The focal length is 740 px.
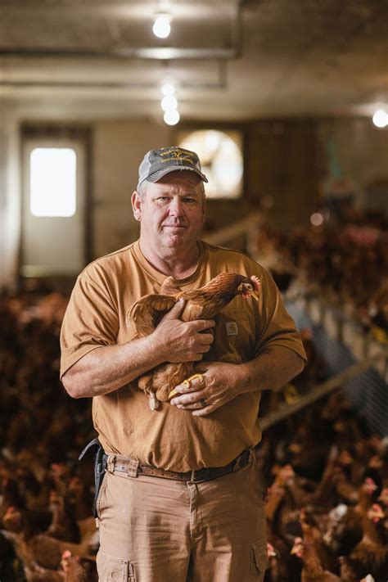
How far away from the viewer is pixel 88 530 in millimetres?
3484

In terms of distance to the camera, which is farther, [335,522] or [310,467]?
[310,467]

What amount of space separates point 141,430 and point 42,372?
444 cm

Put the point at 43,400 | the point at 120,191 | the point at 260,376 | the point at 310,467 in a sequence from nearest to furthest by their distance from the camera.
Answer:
the point at 260,376, the point at 310,467, the point at 43,400, the point at 120,191

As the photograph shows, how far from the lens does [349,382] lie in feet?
19.2

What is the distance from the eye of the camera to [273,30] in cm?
673

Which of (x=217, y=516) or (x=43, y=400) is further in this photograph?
(x=43, y=400)

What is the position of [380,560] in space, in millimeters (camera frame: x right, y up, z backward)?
(763, -1104, -3041)

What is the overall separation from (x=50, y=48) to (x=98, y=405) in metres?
6.25

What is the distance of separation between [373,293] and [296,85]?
5187 mm

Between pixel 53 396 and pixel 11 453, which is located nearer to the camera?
pixel 11 453

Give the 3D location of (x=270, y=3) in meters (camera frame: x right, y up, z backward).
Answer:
(0.60, 2.26, -5.82)

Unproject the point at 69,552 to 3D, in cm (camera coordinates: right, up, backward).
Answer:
(-51, -107, -304)

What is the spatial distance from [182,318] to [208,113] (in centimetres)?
1119

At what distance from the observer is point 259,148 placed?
13227 mm

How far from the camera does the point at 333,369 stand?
255 inches

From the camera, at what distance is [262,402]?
5297 mm

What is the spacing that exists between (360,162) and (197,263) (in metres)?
11.7

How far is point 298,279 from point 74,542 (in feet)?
14.2

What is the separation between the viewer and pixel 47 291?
10.9 metres

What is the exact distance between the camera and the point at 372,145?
13023 mm

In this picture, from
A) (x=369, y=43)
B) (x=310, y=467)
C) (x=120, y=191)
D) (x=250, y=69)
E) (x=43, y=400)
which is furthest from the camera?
(x=120, y=191)

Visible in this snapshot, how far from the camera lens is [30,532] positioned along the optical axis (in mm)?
3436
